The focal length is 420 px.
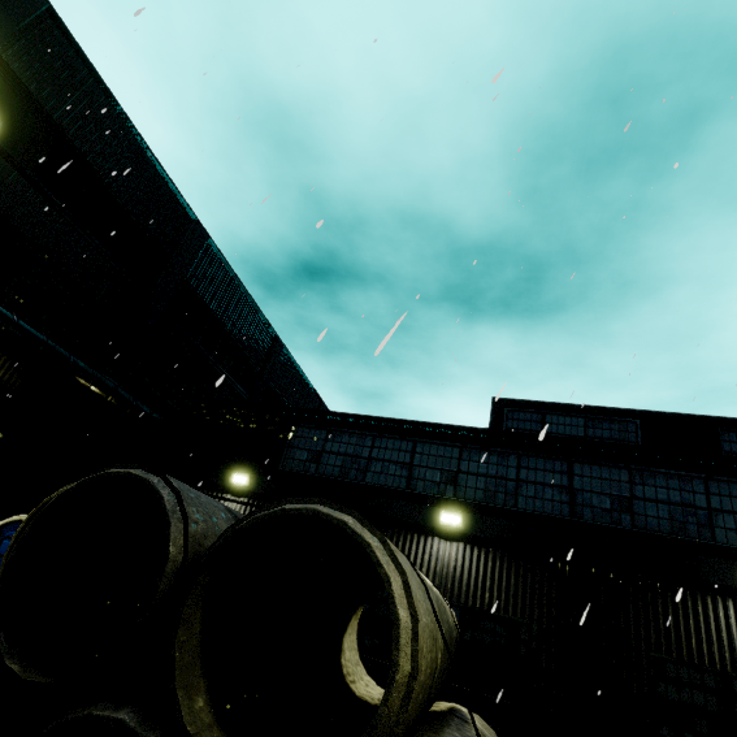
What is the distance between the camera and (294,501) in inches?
146

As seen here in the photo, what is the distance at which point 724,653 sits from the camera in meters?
7.70

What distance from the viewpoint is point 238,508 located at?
37.8ft

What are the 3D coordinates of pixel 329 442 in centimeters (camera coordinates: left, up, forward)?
(118, -218, 1215)

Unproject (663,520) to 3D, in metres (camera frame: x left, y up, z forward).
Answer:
(-6.43, -3.33, 9.19)

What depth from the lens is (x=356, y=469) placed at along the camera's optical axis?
11488mm

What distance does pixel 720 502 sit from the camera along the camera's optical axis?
9138 millimetres

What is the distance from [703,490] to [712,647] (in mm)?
3112

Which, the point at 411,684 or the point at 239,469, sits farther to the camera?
the point at 239,469

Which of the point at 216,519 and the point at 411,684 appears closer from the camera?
the point at 411,684

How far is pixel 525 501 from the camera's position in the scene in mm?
10047

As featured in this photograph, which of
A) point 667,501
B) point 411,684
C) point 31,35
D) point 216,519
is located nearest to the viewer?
point 411,684

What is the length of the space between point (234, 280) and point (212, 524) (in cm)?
1762

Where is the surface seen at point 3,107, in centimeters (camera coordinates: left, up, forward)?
(959, 685, 1086)

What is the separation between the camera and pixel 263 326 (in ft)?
74.3

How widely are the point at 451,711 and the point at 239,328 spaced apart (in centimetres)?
1800

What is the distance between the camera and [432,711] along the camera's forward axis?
594 cm

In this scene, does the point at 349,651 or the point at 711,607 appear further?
the point at 711,607

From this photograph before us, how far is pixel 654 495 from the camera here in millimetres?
9488

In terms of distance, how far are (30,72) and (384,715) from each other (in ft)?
53.8

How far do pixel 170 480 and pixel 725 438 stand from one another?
1514 cm

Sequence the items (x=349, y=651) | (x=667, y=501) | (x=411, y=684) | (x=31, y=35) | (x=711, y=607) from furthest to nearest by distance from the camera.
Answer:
(x=31, y=35)
(x=667, y=501)
(x=711, y=607)
(x=349, y=651)
(x=411, y=684)

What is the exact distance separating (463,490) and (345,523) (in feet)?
25.6
